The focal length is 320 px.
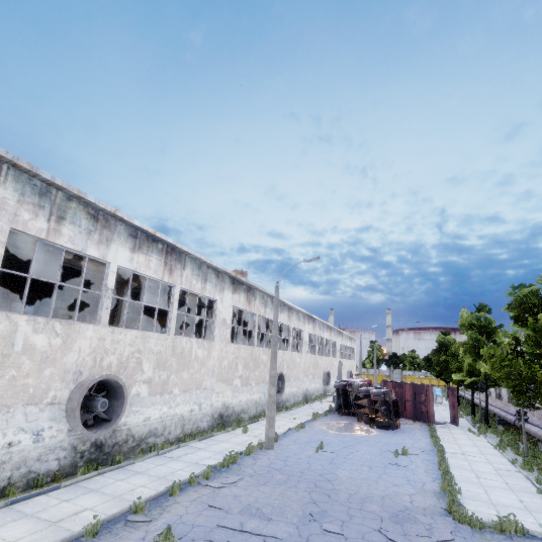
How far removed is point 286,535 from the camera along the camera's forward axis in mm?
7950

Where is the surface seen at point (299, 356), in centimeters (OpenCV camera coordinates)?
(315, 948, 3478)

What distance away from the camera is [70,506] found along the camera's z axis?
8.97m

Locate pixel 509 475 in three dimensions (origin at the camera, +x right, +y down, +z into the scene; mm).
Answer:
(10599, 9170, 13852)

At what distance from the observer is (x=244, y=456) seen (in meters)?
14.6

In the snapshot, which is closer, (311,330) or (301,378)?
(301,378)

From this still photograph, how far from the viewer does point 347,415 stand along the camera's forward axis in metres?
28.0

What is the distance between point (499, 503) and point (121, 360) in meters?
15.2

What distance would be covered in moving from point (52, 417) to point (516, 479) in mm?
18607

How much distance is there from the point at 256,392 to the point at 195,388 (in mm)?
8033

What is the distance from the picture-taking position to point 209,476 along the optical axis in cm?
1172

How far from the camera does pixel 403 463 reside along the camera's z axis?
578 inches

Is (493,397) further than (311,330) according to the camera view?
Yes

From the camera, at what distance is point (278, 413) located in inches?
1054

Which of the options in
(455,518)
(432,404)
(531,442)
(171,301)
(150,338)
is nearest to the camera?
(455,518)

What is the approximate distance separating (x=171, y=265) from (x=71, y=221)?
5.51 metres

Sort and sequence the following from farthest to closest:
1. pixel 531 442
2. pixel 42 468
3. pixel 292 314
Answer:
pixel 292 314
pixel 531 442
pixel 42 468

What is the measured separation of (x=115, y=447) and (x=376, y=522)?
1023cm

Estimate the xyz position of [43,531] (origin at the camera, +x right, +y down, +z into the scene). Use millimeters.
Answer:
(-5606, 6462, 7648)

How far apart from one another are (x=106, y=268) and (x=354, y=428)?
64.1 feet

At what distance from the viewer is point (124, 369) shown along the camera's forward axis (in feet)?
44.8

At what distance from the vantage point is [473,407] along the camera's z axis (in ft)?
102

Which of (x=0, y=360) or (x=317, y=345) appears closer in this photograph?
(x=0, y=360)
